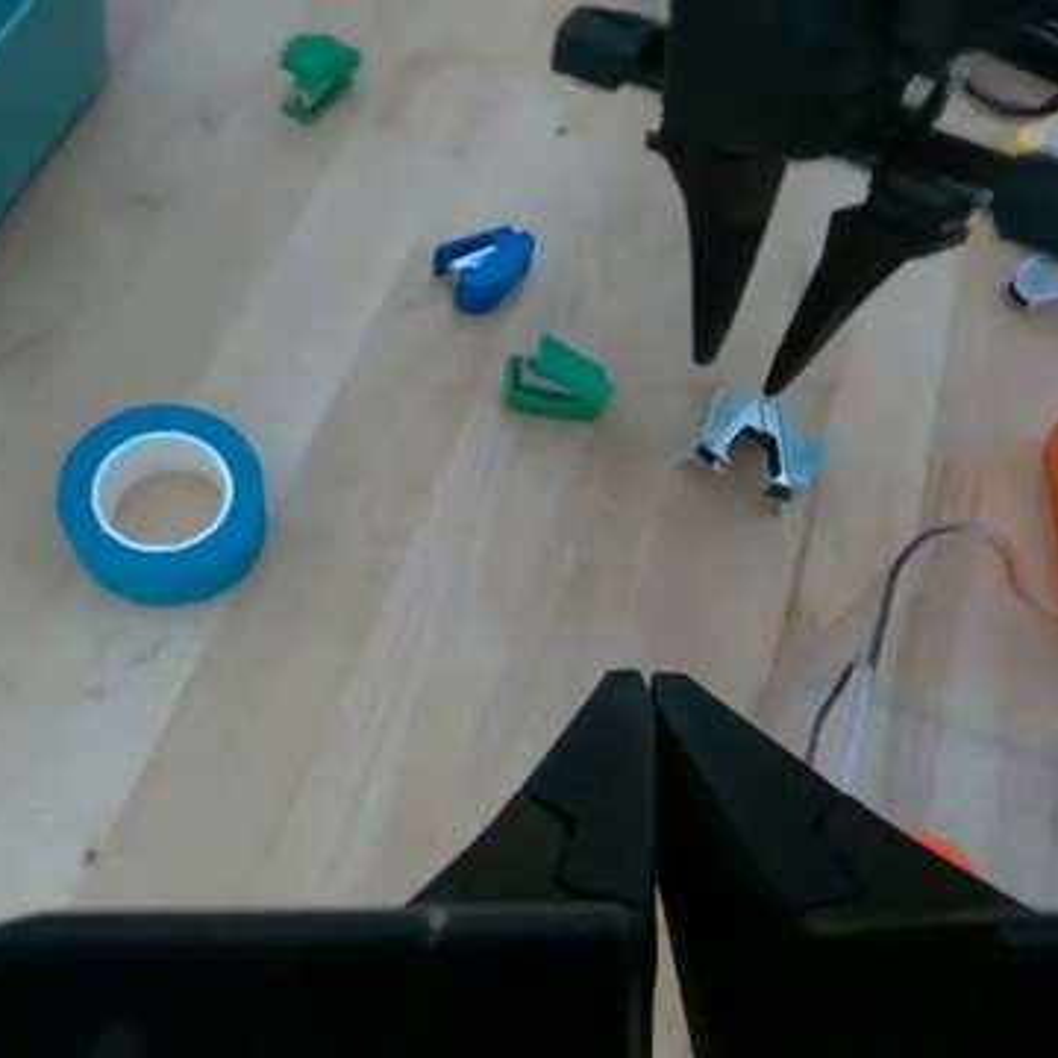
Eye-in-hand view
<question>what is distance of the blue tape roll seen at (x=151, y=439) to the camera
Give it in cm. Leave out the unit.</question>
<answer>30.6</answer>
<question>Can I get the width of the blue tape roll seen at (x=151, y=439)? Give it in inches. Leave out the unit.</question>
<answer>2.4</answer>
